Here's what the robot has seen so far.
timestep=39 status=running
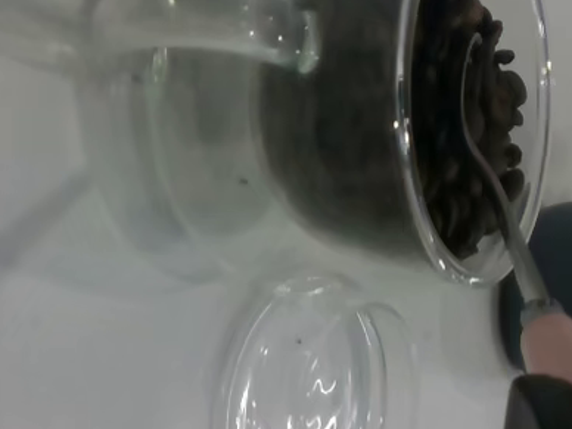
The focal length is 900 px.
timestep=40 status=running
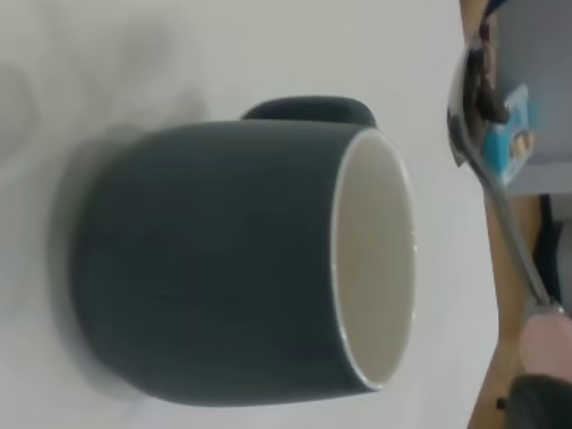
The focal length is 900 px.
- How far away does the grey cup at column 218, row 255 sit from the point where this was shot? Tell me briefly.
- Maybe 249 mm.
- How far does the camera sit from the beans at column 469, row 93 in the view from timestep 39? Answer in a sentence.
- Its depth is about 220 mm.
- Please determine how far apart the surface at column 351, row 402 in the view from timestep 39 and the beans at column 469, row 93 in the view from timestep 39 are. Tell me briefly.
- Roughly 141 mm.
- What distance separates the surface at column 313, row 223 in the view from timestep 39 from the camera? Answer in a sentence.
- That's 215 mm.
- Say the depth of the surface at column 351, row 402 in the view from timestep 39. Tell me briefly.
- Looks like 321 mm.
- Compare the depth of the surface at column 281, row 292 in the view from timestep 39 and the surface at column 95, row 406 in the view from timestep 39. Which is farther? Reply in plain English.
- Farther: the surface at column 281, row 292 in the view from timestep 39
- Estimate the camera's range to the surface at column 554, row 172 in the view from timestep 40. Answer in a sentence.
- The depth is 1521 mm.
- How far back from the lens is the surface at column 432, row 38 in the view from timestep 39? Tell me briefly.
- Roughly 212 mm from the viewpoint.
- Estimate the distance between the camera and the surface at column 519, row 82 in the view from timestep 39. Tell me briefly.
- Approximately 234 mm.
